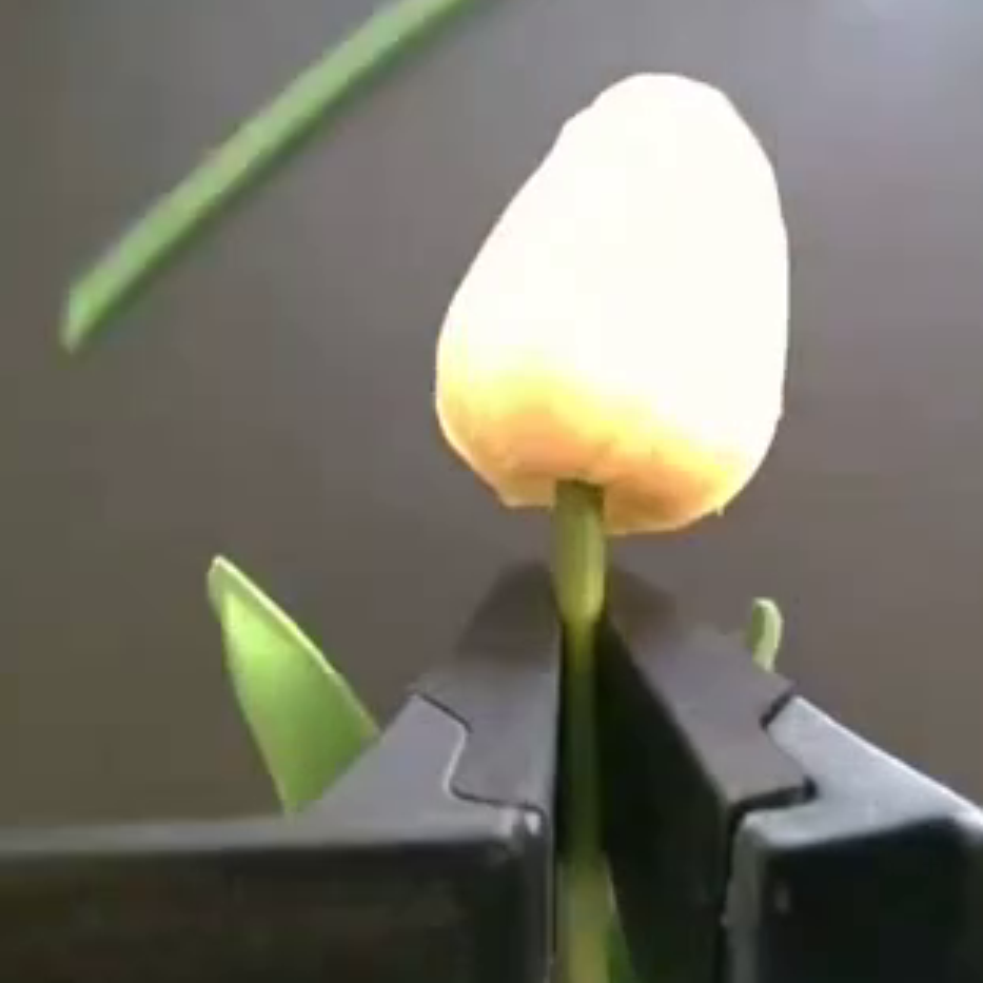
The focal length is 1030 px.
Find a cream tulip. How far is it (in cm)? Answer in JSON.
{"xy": [617, 292], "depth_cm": 9.0}
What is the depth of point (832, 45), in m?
0.25
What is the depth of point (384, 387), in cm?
22.0
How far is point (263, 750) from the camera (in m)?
0.19
